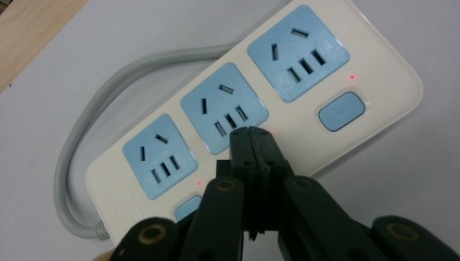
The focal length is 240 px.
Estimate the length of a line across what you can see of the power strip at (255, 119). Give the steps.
Real span ~ 16.4 cm
Endpoints: (103, 221), (381, 36)
Span in pixels = sqrt((381 - 103)**2 + (221 - 36)**2) = 334 px
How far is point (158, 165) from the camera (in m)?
0.12
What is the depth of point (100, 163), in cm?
13.3
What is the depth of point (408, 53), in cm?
12.3
